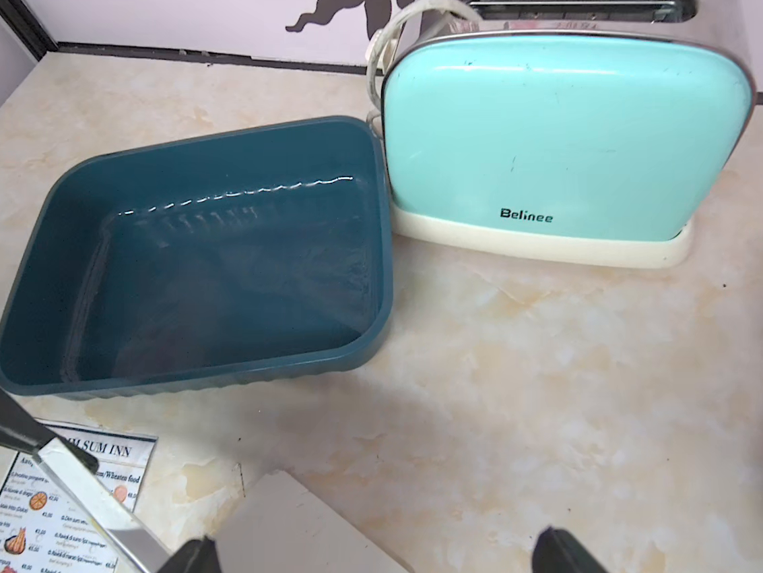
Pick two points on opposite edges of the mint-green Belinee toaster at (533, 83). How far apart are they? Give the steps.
True span ≈ 23.4 cm
Opposite edges: (386, 74), (753, 97)
Span in the image = √((753 - 386)² + (97 - 74)²) = 368 px
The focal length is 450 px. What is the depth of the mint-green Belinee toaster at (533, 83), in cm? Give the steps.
Distance from the camera = focal length × true span / span in the image = 450 × 23.4 / 368 = 28.6 cm
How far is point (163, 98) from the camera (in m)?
0.64
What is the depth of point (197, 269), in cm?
49.3
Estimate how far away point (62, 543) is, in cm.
38.4
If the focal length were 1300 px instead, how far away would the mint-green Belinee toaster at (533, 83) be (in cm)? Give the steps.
Distance from the camera = focal length × true span / span in the image = 1300 × 23.4 / 368 = 82.7 cm
